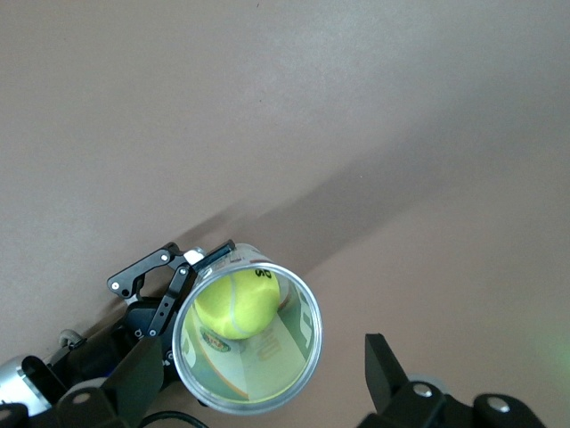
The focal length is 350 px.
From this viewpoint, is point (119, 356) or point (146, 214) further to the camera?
point (146, 214)

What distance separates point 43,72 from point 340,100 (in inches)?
11.54

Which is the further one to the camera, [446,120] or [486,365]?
[486,365]

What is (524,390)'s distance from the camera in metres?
0.452

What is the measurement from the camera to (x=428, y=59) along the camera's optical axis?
372 millimetres

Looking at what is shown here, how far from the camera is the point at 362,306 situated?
0.404m

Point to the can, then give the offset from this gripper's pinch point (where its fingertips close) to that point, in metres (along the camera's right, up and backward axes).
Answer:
[248,339], offset (-0.019, -0.035, -0.100)

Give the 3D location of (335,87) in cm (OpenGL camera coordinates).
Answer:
(5.1, 13.5, -36.4)

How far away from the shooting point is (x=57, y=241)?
1.145ft

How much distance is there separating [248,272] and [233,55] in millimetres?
228

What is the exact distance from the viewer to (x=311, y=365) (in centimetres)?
19.8

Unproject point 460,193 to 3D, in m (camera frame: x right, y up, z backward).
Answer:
(0.202, 0.026, -0.400)

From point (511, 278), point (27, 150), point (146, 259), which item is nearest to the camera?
point (146, 259)

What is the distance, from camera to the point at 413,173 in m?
0.389

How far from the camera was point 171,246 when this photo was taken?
29.9 centimetres

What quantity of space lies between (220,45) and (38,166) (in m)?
0.216

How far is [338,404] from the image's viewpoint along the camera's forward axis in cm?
41.9

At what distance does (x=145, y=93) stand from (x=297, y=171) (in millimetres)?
172
